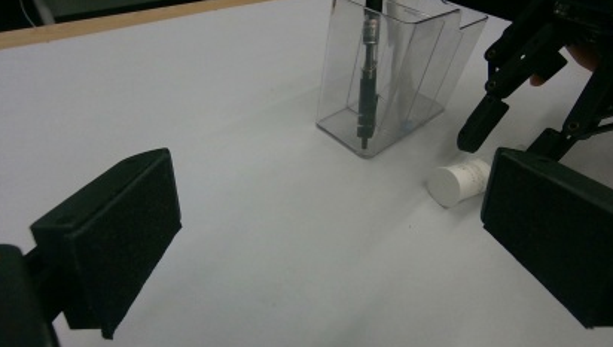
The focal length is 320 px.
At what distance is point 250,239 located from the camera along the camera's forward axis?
187mm

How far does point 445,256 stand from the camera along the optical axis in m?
0.190

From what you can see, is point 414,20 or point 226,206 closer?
point 226,206

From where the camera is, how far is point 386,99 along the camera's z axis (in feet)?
0.699

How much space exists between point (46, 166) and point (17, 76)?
0.140m

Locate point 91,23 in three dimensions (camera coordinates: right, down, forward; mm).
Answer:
(-284, -198, 420)

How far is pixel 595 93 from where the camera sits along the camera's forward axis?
0.175 metres

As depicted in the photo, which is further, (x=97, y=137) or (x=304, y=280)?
(x=97, y=137)

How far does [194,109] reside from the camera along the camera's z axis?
277 mm

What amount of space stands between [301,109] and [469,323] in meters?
0.207

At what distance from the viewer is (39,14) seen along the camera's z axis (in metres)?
1.317

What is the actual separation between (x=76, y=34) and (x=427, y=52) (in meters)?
0.418

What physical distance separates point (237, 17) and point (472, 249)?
16.62 inches

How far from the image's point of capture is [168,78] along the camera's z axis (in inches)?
12.26

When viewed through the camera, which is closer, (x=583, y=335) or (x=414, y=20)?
(x=583, y=335)

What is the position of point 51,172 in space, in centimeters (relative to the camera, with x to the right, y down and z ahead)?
(-16.8, -0.1, 21.0)

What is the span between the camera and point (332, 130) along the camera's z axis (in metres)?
0.262
